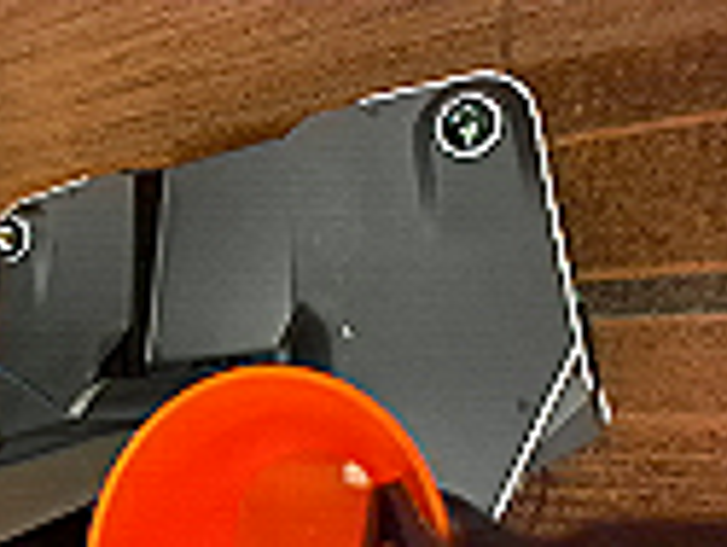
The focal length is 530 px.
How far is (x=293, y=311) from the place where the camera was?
471 millimetres

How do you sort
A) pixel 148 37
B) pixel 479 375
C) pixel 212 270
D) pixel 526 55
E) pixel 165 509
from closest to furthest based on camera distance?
1. pixel 165 509
2. pixel 479 375
3. pixel 212 270
4. pixel 526 55
5. pixel 148 37

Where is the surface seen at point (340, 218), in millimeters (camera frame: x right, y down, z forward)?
(-21, -50, 474)

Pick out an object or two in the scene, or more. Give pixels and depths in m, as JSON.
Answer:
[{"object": "orange bowl", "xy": [258, 468], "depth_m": 0.170}]

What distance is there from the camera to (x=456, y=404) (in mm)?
408

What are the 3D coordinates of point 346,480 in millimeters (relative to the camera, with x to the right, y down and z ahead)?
(-6, 64, 162)

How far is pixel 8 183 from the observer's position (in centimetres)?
100.6

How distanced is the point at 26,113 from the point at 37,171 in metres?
0.133

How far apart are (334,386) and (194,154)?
80.8cm

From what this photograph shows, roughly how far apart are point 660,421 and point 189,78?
86.0 cm

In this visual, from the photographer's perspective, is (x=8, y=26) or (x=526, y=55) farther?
(x=8, y=26)

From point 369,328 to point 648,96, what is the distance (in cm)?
48.5

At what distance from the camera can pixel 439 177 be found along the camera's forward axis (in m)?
0.449

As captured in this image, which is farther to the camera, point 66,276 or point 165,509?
point 66,276

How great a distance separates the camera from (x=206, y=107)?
0.872 meters

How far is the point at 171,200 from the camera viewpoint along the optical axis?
0.606 m

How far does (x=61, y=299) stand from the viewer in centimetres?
58.1

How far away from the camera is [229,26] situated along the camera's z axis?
2.872 ft
